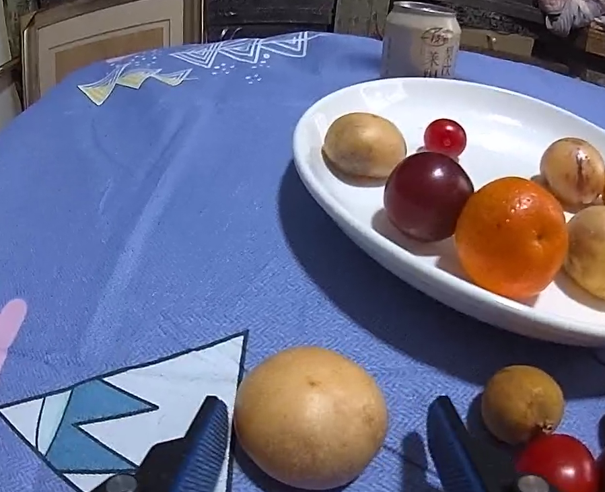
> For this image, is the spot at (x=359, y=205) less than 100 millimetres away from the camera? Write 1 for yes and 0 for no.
0
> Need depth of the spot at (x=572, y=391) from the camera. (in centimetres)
13.1 centimetres
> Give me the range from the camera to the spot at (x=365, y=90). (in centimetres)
27.1 centimetres
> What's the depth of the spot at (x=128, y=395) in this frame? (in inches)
5.4 inches
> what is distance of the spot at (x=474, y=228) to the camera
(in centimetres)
14.2 centimetres
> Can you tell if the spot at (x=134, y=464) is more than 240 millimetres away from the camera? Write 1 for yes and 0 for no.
0
